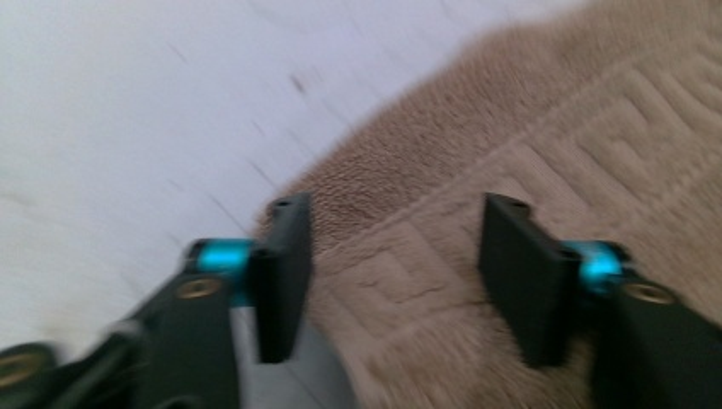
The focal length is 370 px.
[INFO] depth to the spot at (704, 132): 14.0 cm
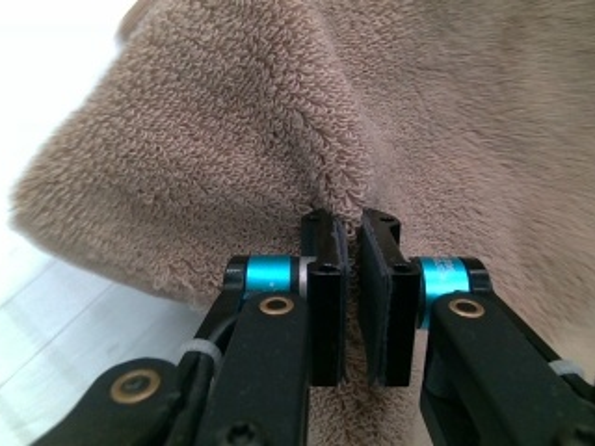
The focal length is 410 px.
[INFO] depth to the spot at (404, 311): 7.4 cm
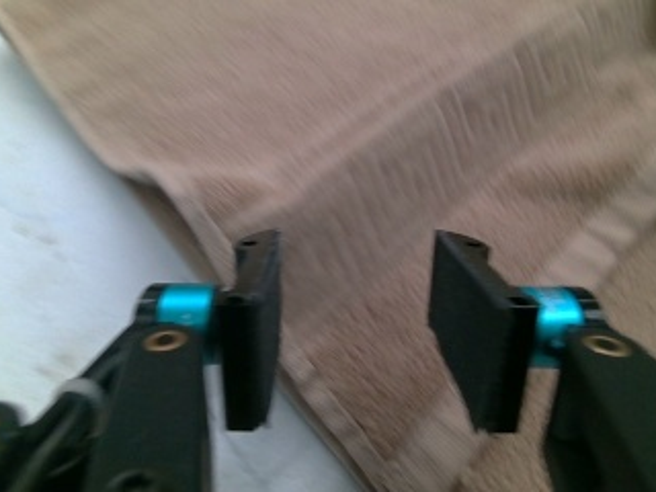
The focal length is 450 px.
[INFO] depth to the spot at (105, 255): 16.7 cm
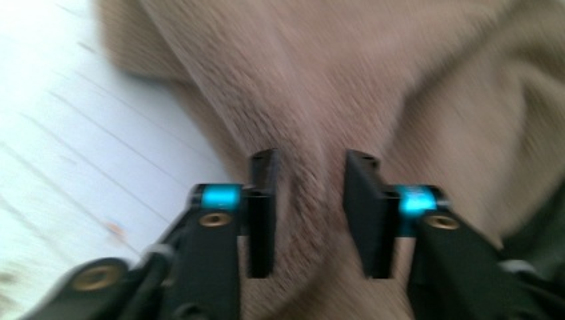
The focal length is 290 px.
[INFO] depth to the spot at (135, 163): 16.0 cm
